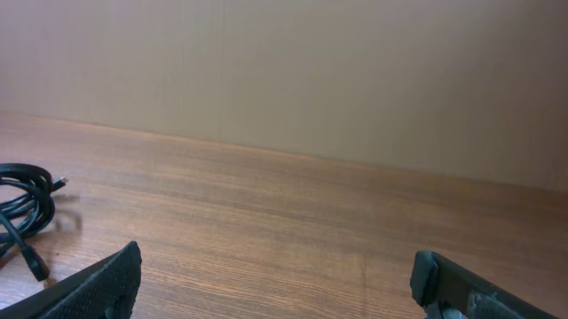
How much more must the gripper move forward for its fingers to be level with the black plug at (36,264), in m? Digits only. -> 0.140
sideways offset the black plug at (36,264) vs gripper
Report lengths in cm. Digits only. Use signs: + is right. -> -24.4
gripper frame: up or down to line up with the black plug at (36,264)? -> down
